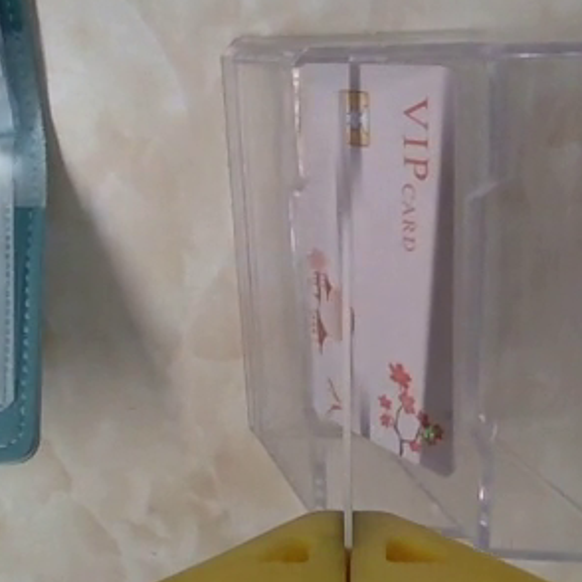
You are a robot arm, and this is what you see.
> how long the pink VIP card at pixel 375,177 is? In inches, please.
3.3
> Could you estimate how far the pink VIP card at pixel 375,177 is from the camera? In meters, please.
0.157
